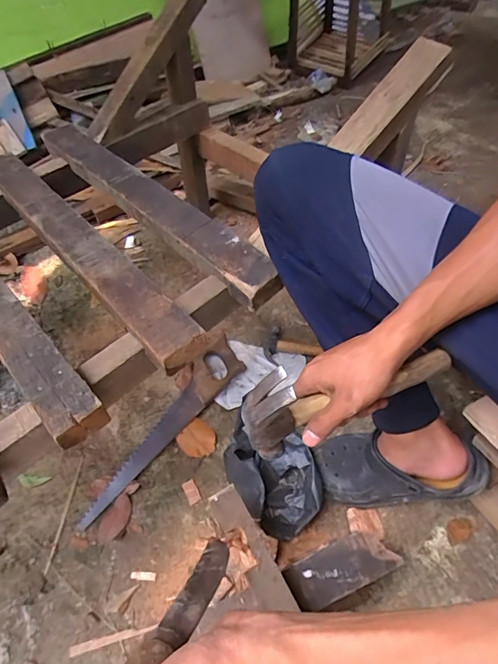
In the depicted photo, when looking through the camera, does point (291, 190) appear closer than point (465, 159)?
Yes

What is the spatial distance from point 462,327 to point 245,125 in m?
1.388

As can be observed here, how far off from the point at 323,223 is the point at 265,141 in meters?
1.199

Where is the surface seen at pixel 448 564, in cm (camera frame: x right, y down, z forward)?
(30.0, 35.0, 64.2)

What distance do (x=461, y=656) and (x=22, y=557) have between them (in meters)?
0.674

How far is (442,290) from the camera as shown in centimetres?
39.1

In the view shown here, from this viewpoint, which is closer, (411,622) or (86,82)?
(411,622)

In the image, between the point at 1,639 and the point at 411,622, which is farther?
the point at 1,639

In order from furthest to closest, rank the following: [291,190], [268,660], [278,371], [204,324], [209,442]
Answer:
[209,442]
[204,324]
[291,190]
[278,371]
[268,660]

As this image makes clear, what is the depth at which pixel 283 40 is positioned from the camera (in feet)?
6.313

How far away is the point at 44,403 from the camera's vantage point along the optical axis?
46.7cm

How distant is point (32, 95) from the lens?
1261 millimetres

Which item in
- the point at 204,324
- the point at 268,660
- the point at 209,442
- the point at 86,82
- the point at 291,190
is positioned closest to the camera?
the point at 268,660

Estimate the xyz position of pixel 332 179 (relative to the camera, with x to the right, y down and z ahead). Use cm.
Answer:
(9.1, -16.6, 46.2)

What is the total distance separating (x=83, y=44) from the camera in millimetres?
1344

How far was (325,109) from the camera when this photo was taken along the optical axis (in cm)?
169.7

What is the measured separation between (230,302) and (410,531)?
46.0 centimetres

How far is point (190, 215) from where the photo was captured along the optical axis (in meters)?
0.669

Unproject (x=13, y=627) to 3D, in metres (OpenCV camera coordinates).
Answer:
(-0.340, 0.427, 0.616)

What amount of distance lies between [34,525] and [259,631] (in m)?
0.595

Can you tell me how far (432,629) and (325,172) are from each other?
1.327ft

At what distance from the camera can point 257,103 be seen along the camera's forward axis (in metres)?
1.661

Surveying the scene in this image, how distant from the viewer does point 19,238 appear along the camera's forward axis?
107.2 centimetres
